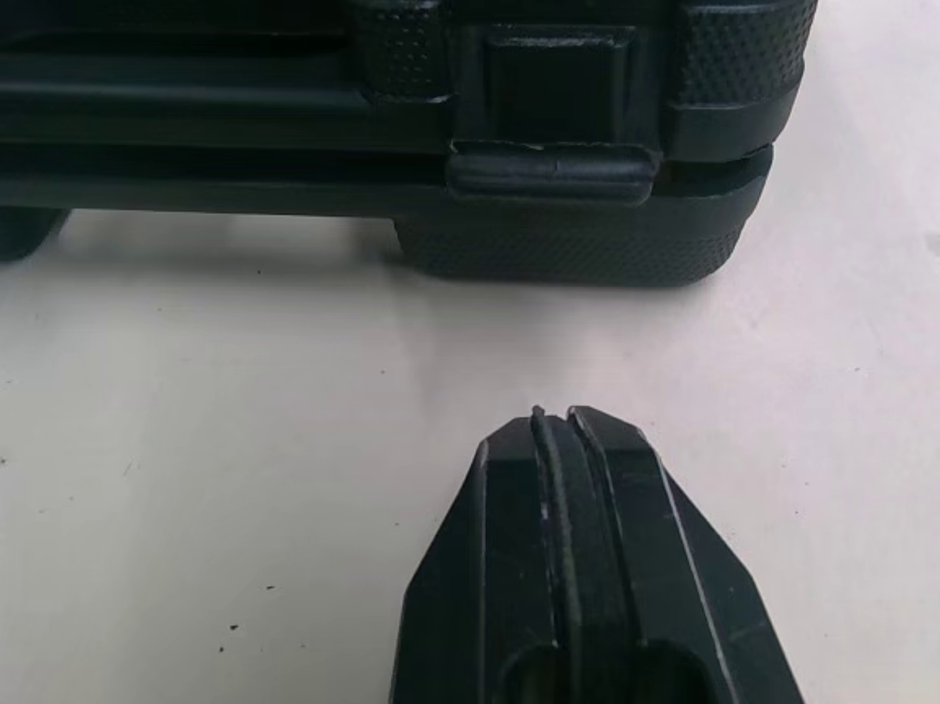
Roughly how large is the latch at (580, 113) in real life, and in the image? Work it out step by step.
True size ≈ 2.7 cm
Edges: (457, 109), (656, 117)
Size in the image = √((656 − 457)² + (117 − 109)²) = 199 px
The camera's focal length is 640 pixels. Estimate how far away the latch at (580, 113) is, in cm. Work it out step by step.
Distance = focal length × true size / size in the image = 640 × 2.7 / 199 = 8.7 cm
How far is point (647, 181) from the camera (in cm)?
8.6
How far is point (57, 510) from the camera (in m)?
0.108
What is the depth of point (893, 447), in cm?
10.8
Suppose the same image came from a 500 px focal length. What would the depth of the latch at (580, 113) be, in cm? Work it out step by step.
Distance = focal length × true size / size in the image = 500 × 2.7 / 199 = 6.8 cm
